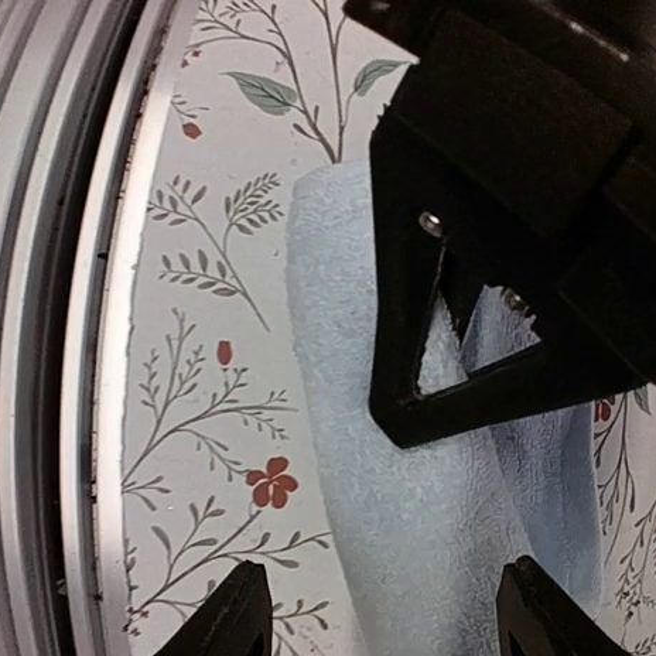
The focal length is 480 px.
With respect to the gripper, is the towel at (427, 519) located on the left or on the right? right
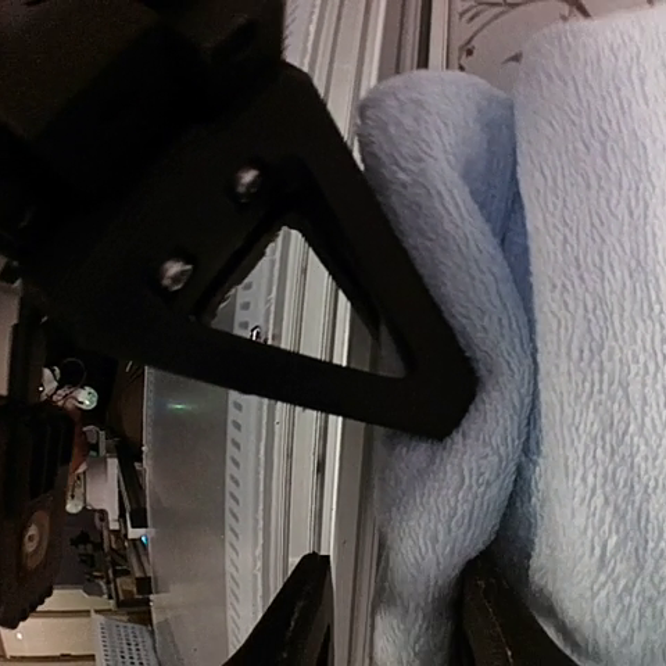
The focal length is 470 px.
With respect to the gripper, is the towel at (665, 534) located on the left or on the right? right
